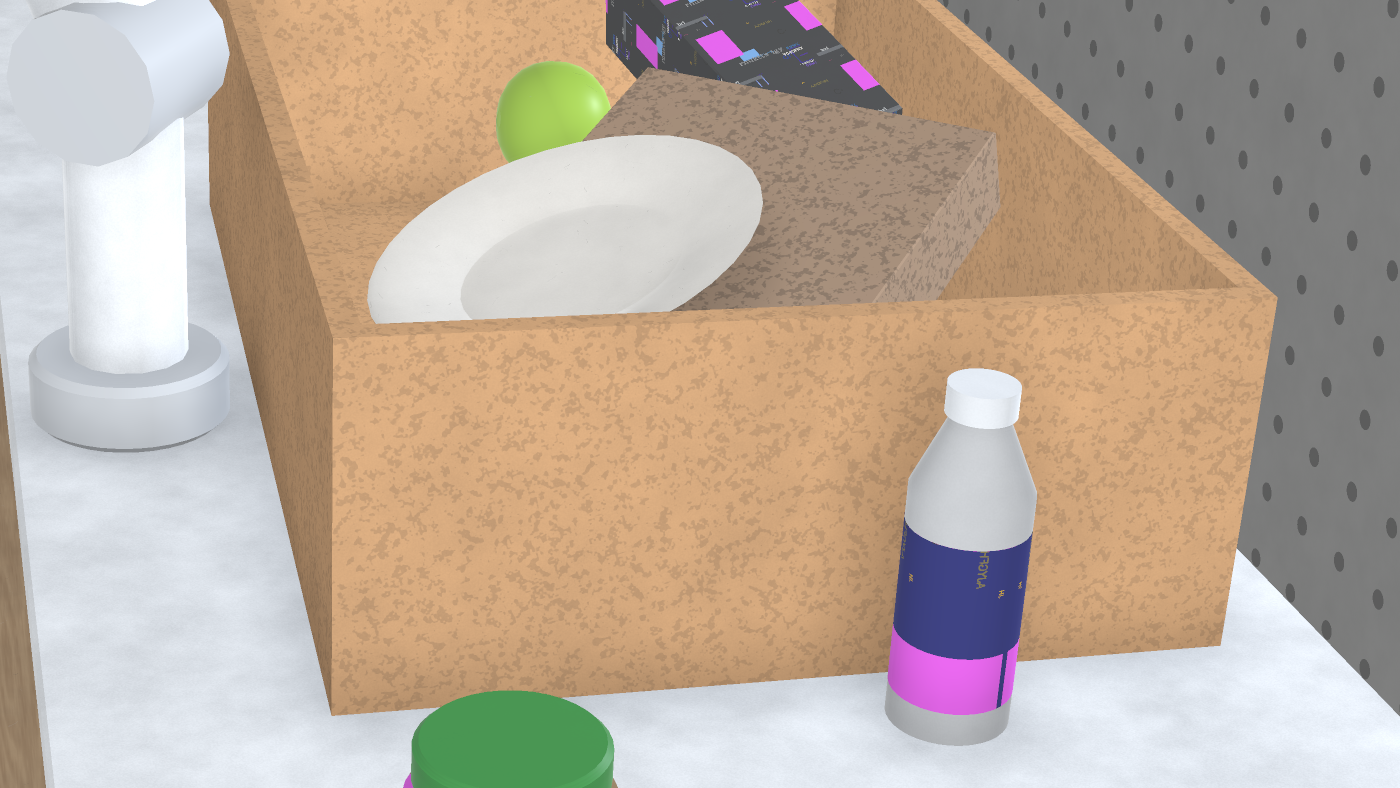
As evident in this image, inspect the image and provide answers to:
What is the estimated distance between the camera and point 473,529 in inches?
42.02

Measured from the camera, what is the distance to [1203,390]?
1127mm

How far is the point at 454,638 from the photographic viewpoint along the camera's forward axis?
42.77 inches

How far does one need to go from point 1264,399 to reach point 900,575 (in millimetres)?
882

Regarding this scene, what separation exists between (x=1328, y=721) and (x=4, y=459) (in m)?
1.817

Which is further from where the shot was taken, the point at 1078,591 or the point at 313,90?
the point at 313,90

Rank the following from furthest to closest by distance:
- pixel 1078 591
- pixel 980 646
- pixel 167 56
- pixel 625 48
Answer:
pixel 625 48
pixel 167 56
pixel 1078 591
pixel 980 646

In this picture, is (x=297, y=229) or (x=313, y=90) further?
(x=313, y=90)

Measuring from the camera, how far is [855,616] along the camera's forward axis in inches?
44.54

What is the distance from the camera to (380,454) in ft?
3.421

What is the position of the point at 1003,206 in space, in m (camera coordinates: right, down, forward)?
(0.160, -0.099, 1.386)

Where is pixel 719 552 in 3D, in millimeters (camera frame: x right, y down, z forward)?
(8, 66, 1101)

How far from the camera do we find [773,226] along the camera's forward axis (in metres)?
1.225

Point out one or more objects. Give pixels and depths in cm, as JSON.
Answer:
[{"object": "plate", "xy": [573, 234], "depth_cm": 122.3}]

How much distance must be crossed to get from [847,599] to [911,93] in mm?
474

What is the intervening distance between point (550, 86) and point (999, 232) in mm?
277

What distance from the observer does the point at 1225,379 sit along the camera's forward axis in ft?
3.700

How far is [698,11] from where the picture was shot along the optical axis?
1407 mm
